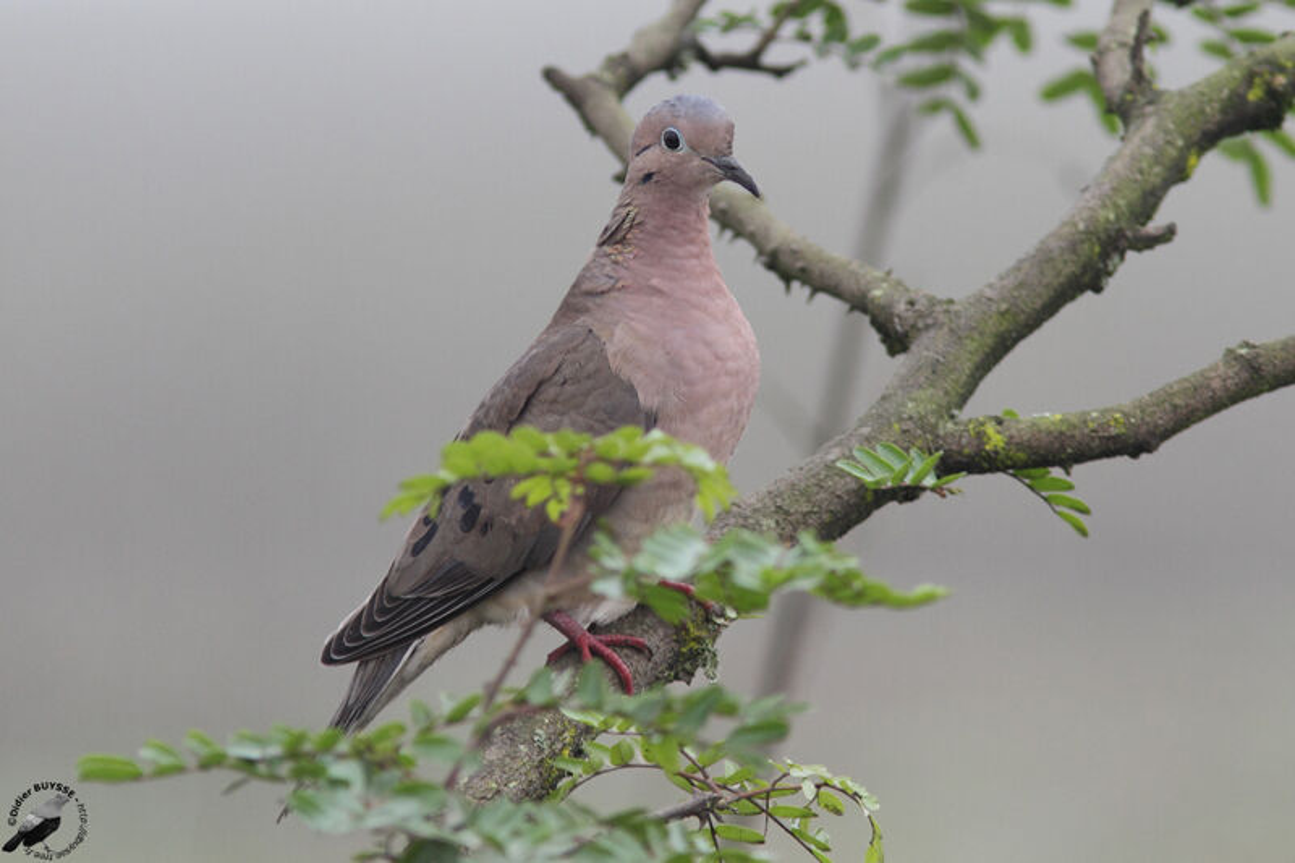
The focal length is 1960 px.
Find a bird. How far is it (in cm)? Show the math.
Pixel: (594, 387)
Edges: (361, 727), (730, 120)
Apparent size = sqrt((730 - 361)**2 + (727 - 120)**2) = 710 px
Actual size ~ 22.0 cm
Depth = focal length * actual size / apparent size = 1960 * 22.0 / 710 = 60.7 cm
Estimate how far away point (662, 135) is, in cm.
62.6
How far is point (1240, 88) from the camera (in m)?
0.662
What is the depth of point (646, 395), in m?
0.597
